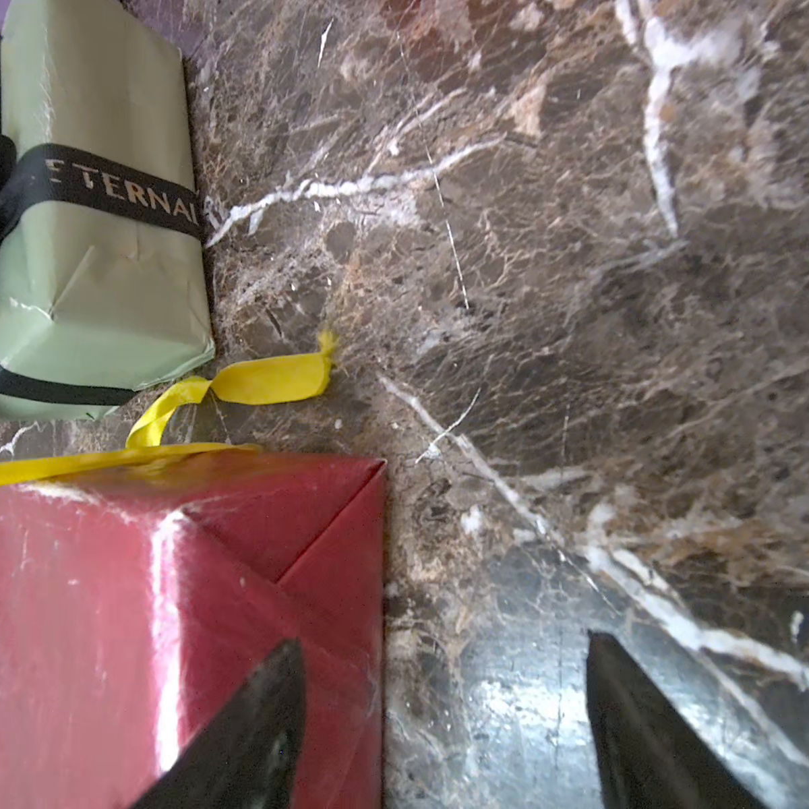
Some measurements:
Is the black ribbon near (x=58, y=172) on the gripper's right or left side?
left
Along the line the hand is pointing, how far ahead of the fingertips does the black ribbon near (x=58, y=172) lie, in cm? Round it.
approximately 14 cm
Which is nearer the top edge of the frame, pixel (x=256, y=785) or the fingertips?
the fingertips
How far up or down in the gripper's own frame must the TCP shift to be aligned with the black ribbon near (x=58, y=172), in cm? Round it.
8 cm up
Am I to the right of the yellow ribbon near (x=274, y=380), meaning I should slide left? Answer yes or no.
yes
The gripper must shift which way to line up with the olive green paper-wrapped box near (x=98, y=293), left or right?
left
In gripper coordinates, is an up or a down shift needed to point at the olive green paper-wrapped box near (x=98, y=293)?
up
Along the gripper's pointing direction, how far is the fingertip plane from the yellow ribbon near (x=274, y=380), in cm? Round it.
approximately 12 cm
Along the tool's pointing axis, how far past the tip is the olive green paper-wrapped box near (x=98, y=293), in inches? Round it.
approximately 5 in
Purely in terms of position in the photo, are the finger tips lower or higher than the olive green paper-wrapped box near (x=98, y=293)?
lower
